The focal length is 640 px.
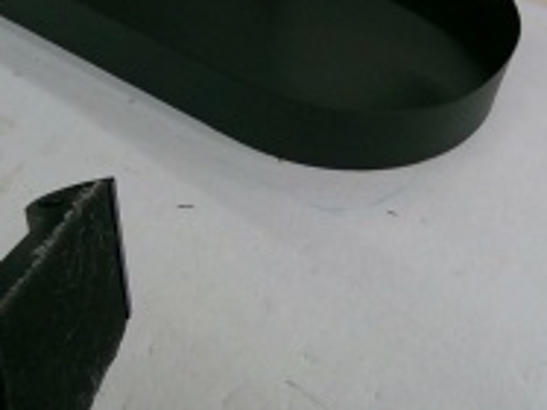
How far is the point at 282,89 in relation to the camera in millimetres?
275

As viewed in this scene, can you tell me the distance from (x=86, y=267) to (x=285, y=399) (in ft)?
0.335

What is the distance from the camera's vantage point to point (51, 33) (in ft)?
0.915

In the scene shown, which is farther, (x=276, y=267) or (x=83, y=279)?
(x=276, y=267)

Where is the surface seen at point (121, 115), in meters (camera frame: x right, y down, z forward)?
(-0.060, -0.035, 0.257)

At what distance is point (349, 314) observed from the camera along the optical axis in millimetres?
203

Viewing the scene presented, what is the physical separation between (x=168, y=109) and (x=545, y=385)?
173mm

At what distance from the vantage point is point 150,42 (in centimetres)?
24.5

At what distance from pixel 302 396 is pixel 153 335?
0.161 feet

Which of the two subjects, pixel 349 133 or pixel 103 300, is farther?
pixel 349 133

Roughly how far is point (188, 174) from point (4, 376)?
170 mm

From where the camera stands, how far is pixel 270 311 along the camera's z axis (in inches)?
7.92

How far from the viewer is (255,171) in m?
0.242

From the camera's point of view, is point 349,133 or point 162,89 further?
point 162,89

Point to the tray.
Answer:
[267,89]

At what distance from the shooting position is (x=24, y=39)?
28.5 centimetres

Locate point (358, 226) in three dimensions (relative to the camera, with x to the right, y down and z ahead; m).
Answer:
(0.031, 0.008, 0.228)

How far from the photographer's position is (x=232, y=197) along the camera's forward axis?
0.763ft
